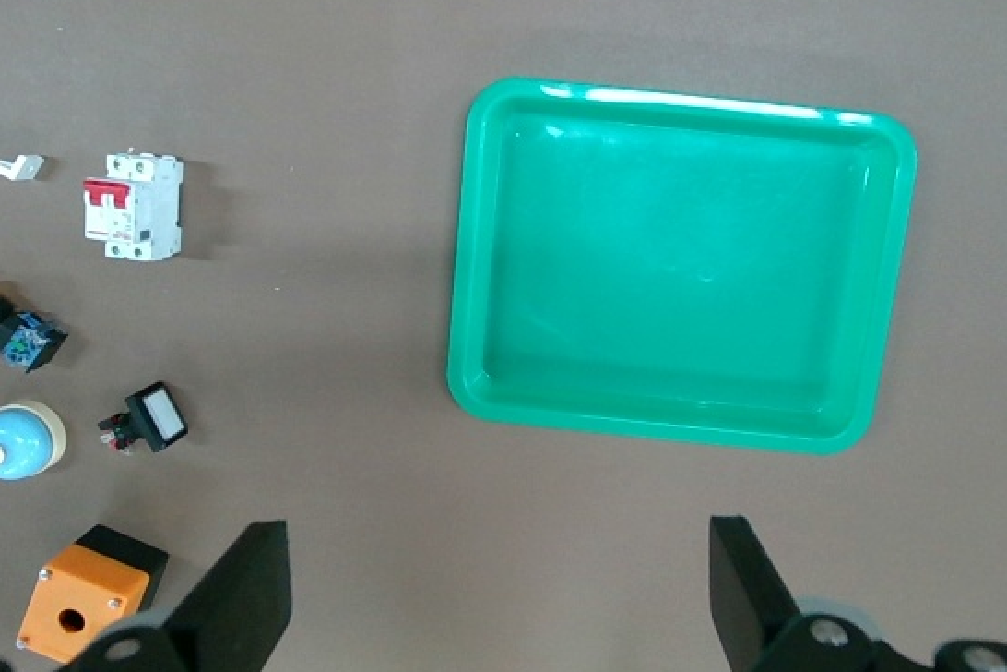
Query: Looking at the picture, what's the actual width of the white breaker?
Result: approximately 6.6 cm
Query: camera to the green tray distance pls
Result: approximately 56.2 cm
Query: Measured side to side, is the green tray larger than 14 cm?
Result: yes
Query: distance from camera to the white breaker?
Result: approximately 50.4 cm
